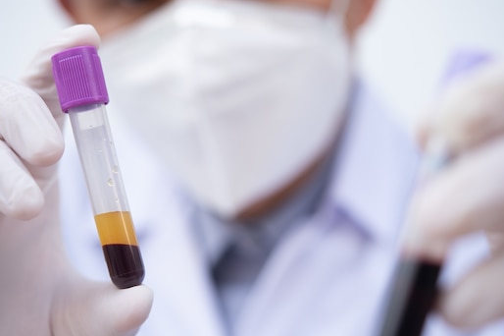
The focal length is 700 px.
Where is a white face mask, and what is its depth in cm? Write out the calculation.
Pixel: (232, 91)
Edge pixels: (109, 78), (344, 105)
Span in pixels = sqrt((344 - 109)^2 + (105 - 78)^2) = 237 px
Physical span ≈ 13.5 cm
Distance = focal length * physical span / span in pixels = 700 * 13.5 / 237 = 39.9 cm
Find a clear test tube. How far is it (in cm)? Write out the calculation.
Pixel: (99, 160)
Edge pixels: (72, 48), (130, 286)
Span in pixels = sqrt((130 - 72)^2 + (286 - 48)^2) = 245 px
Physical span ≈ 6.7 cm
Distance = focal length * physical span / span in pixels = 700 * 6.7 / 245 = 19.1 cm
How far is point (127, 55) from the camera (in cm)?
39.0
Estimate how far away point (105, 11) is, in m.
0.446
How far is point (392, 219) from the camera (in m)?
0.448
